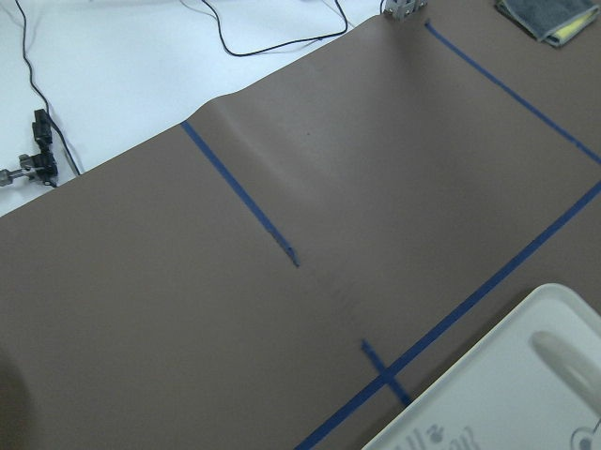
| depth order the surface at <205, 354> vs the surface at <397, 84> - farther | The surface at <397, 84>. |
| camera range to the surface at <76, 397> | 422 millimetres. |
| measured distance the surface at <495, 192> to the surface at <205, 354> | 385 millimetres. |
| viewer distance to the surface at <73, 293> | 467 millimetres. |
